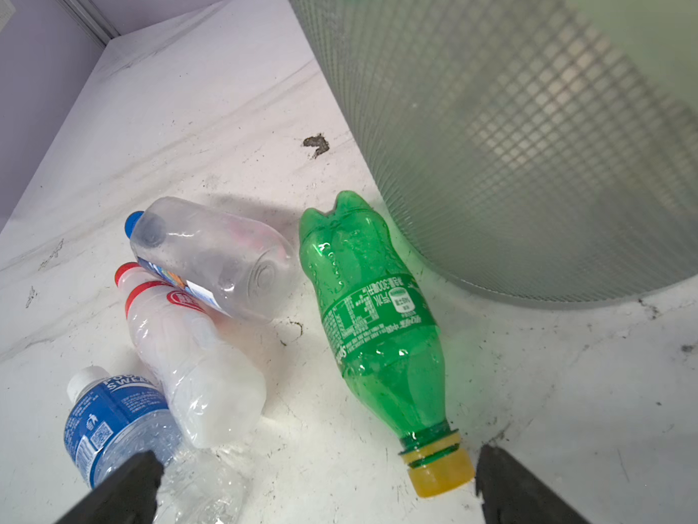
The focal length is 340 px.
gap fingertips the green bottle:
8.8 cm
